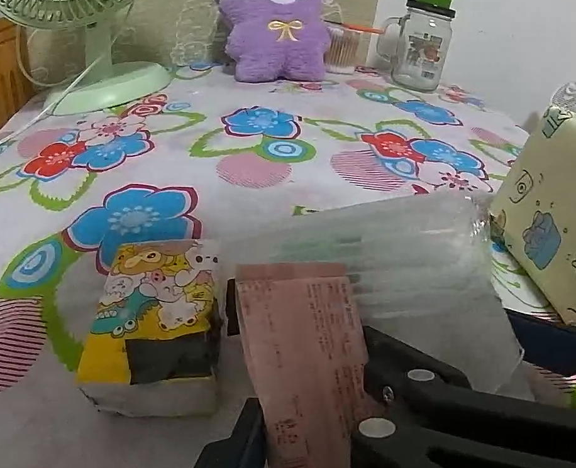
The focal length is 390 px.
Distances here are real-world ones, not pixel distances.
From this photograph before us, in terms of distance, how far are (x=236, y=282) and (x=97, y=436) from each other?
0.266 feet

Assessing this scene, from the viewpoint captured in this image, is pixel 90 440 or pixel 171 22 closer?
pixel 90 440

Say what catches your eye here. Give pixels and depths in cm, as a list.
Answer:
- flowered bench (14, 374): 13.3 cm
- cartoon-printed tissue pack (154, 324): 13.2 cm
- pink packet (310, 348): 11.1 cm

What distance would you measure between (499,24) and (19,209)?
0.823 m

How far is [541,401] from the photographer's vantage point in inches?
5.33

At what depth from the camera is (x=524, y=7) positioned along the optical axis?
1.941 ft

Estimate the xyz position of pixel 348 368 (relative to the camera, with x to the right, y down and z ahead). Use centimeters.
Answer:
(1.8, 4.1, 11.1)

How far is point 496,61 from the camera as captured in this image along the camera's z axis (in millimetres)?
671

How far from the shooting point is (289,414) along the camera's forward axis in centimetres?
10.1

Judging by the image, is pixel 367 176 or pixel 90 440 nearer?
pixel 90 440

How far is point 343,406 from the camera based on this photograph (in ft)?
0.348

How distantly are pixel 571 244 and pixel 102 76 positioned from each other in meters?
0.505

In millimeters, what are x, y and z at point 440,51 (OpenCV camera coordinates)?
(209, -279, 493)

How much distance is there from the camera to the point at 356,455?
0.064 metres

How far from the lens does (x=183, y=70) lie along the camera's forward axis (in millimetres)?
523

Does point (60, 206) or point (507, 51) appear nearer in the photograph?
point (60, 206)

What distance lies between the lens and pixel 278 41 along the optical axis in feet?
1.480

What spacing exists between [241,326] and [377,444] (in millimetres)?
59
